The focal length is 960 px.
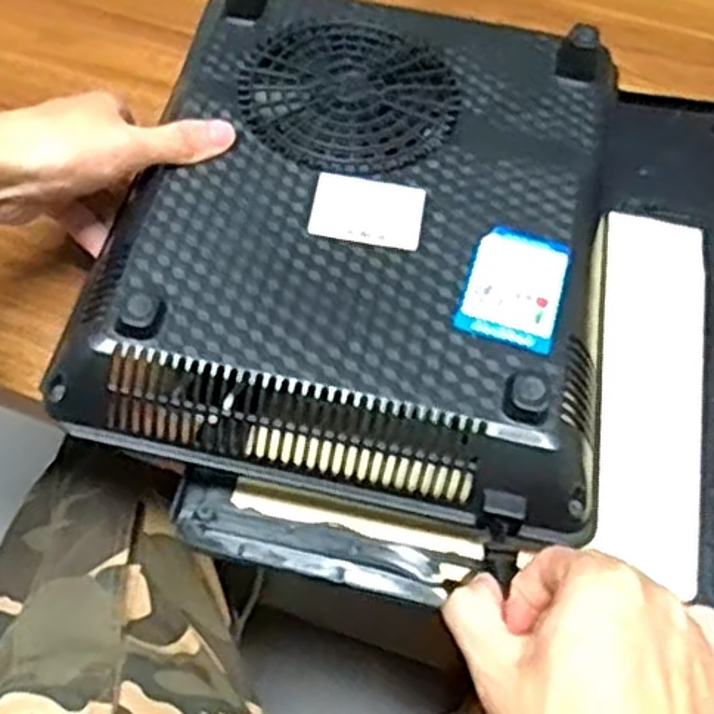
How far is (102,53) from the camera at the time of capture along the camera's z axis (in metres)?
0.636

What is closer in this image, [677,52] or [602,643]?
[602,643]

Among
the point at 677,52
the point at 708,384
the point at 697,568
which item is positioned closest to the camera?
the point at 697,568

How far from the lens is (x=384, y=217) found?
491mm

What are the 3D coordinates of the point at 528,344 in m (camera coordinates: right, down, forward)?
(0.080, -0.006, 0.455)

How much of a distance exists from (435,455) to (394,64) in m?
0.242

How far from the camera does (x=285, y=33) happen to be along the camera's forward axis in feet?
1.850

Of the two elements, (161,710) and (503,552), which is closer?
(503,552)

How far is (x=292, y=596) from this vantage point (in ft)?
3.694

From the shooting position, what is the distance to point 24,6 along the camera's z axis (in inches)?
25.32

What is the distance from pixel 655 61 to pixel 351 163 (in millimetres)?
255

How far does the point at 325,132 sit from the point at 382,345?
0.141 m

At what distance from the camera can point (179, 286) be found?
1.483ft

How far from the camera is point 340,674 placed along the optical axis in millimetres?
1088

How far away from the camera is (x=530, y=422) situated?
1.412 feet

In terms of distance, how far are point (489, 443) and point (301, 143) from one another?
0.635 ft

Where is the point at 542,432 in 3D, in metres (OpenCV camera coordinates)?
(0.082, 0.033, 0.431)

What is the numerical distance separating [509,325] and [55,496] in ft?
1.255

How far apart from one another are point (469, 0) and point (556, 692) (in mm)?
502

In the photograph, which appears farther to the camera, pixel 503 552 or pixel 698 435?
pixel 698 435

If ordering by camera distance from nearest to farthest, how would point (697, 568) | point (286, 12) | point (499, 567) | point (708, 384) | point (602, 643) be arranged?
point (602, 643)
point (499, 567)
point (697, 568)
point (708, 384)
point (286, 12)

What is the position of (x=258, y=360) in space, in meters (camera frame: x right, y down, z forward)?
(-0.045, 0.002, 0.436)

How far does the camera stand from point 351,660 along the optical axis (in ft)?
3.567
